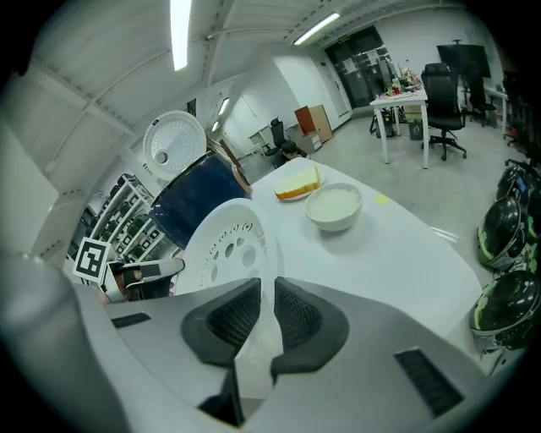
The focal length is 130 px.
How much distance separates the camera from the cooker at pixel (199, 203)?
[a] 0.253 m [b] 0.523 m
[a] 0.253 m

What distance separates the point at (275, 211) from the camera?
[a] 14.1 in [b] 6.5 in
[a] 14.1 in

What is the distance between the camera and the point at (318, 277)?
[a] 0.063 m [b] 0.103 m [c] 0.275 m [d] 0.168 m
[d] 0.168 m

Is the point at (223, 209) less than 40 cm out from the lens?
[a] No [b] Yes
[b] Yes

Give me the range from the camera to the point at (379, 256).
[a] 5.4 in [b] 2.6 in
[a] 5.4 in

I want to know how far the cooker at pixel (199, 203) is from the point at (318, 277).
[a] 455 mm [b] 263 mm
[b] 263 mm

